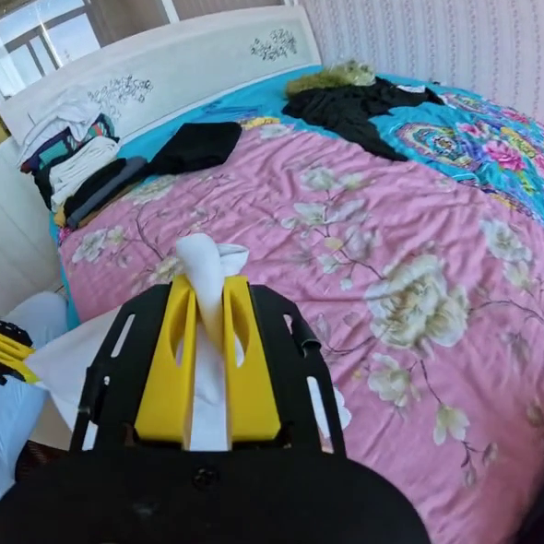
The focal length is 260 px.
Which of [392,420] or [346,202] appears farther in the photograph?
[346,202]

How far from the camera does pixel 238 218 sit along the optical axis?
563mm

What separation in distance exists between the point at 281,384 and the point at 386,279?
0.412 meters

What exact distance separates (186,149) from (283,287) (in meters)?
0.577

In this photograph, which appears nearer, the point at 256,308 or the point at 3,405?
the point at 256,308

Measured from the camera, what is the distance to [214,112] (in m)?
1.161

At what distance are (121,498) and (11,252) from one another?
170.4 centimetres

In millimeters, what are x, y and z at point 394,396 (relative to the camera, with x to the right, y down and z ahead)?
(167, 157, 304)

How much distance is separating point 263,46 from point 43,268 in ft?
6.437

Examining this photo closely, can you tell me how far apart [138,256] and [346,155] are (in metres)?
0.612

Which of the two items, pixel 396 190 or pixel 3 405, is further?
pixel 396 190

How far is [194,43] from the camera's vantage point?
1.028 metres

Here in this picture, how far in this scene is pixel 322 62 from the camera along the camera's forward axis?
63.08 inches

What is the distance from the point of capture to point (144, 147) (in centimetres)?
98.2

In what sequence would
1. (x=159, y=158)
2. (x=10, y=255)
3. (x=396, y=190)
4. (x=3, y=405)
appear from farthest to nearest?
1. (x=10, y=255)
2. (x=159, y=158)
3. (x=396, y=190)
4. (x=3, y=405)

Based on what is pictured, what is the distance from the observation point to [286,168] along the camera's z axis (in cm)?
66.3

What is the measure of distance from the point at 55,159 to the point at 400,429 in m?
1.103

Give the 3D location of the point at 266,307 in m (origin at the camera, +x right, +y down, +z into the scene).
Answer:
(-0.002, 0.013, 0.099)

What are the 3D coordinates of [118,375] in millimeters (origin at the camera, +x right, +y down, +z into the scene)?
(-43, 31, 62)

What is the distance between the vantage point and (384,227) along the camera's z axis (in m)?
0.502

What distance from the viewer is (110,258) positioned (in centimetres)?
54.0

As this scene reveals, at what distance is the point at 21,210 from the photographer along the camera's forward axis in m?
0.920

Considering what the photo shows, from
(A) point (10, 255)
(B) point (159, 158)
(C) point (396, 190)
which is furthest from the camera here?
(A) point (10, 255)
